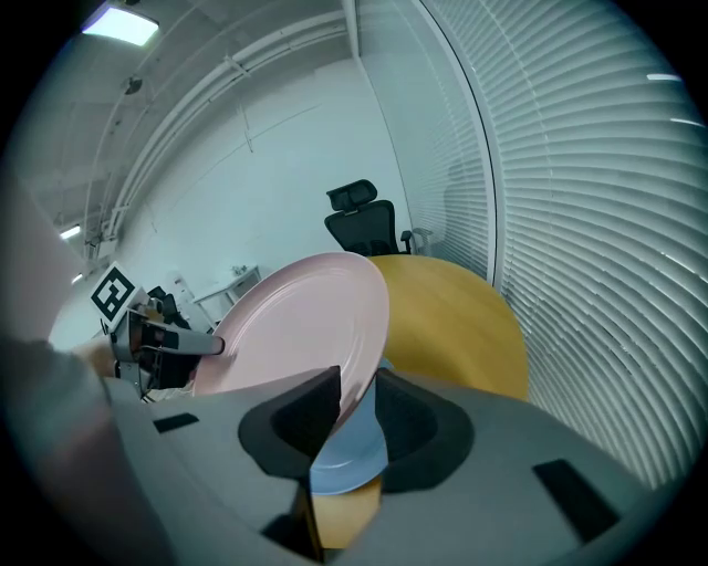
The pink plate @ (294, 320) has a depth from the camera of 17.8 centimeters.
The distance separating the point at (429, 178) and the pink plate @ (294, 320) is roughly 99.4 centimeters.
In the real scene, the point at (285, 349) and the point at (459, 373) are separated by 28.0 centimeters, point to point.
